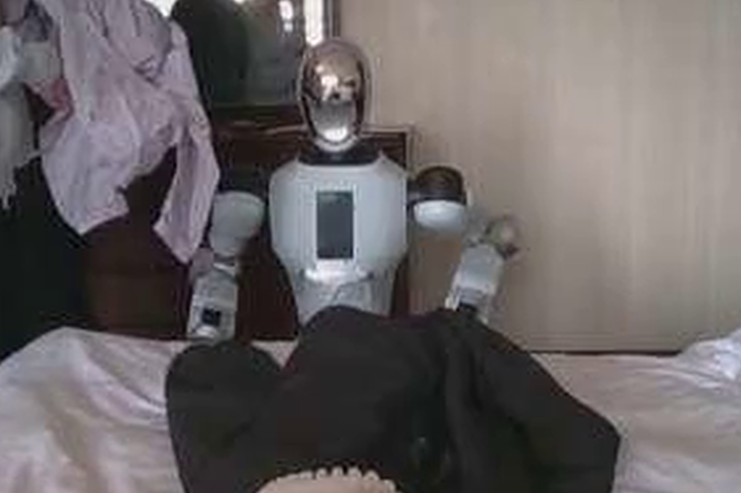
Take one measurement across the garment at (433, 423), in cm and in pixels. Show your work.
True span ≈ 53.7 cm
Endpoints: (168, 396), (619, 442)
Span in pixels = √((619 − 168)² + (442 − 396)²) = 453 px
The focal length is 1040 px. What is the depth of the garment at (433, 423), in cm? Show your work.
Depth = focal length × true span ÷ span in pixels = 1040 × 53.7 ÷ 453 = 123.3 cm
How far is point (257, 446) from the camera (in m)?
1.092
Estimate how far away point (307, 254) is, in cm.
211.2
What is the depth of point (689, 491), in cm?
105.5
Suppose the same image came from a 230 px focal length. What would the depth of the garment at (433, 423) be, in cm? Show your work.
Depth = focal length × true span ÷ span in pixels = 230 × 53.7 ÷ 453 = 27.3 cm
